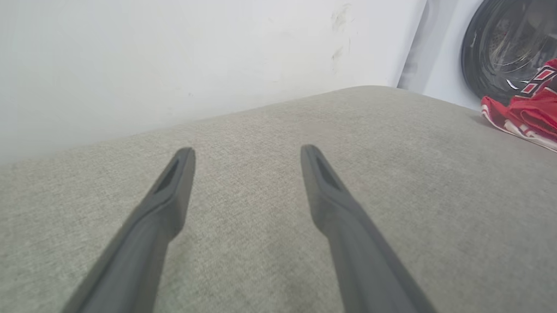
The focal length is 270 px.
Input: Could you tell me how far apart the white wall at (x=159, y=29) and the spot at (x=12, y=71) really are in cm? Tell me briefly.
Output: Estimated: 19.2 cm.
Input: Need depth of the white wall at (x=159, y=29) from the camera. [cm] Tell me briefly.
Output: Depth: 38.2 cm.
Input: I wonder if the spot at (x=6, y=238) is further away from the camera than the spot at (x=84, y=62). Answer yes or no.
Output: no
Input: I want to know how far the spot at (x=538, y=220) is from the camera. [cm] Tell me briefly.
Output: 20.8 cm, roughly.
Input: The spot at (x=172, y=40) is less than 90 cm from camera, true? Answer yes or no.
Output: yes
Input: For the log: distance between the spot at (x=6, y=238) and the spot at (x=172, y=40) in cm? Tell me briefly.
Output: Around 35.3 cm, point to point.
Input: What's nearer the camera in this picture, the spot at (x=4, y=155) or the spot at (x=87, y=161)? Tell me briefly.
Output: The spot at (x=87, y=161), I think.
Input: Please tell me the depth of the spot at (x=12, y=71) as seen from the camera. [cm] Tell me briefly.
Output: The camera is 28.4 cm from the spot at (x=12, y=71).
